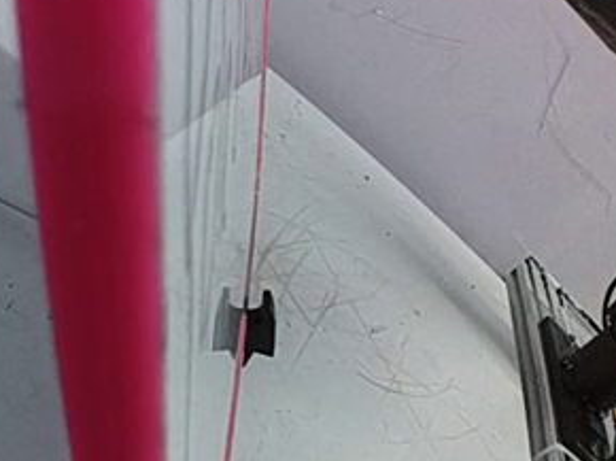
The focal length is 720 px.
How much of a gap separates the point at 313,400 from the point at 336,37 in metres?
0.457

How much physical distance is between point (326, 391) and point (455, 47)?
448 millimetres

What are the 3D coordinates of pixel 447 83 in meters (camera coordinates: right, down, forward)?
(0.145, -0.148, 0.724)

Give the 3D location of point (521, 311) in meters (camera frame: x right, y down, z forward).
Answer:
(0.213, 0.077, 0.698)

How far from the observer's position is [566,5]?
26.49 inches

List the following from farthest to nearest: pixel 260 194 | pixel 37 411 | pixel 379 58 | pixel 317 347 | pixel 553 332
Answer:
1. pixel 379 58
2. pixel 553 332
3. pixel 260 194
4. pixel 317 347
5. pixel 37 411

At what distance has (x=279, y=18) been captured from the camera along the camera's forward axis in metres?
0.727

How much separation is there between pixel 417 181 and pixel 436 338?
272 millimetres

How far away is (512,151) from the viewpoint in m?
0.737

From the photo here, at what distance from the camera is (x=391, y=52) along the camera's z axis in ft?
2.367

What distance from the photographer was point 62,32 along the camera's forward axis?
36 millimetres

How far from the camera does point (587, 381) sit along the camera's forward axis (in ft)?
1.957

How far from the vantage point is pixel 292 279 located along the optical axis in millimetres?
439

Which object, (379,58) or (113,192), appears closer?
(113,192)

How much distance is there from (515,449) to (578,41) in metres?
0.409

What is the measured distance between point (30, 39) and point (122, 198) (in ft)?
0.035

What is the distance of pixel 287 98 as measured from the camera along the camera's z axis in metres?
0.683

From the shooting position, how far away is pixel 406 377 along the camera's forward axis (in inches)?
17.91

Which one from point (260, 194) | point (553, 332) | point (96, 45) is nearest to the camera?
point (96, 45)

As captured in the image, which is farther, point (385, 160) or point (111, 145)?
point (385, 160)

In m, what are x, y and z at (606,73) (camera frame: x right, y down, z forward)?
(0.308, -0.158, 0.690)

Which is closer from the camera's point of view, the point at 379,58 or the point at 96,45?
the point at 96,45

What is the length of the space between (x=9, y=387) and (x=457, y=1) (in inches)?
23.41
